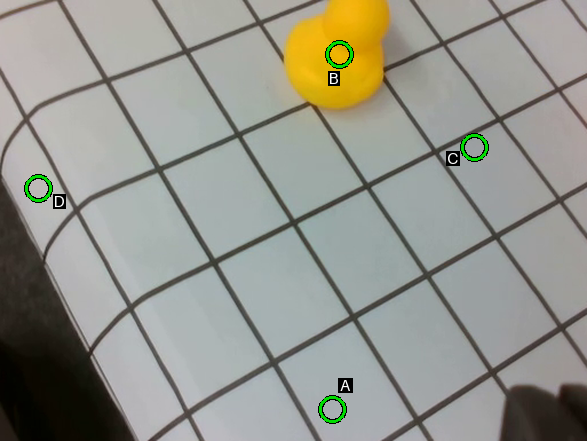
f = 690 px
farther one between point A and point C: Point C
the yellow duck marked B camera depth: 31.0 centimetres
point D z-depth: 29.9 centimetres
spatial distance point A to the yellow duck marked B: 15.3 centimetres
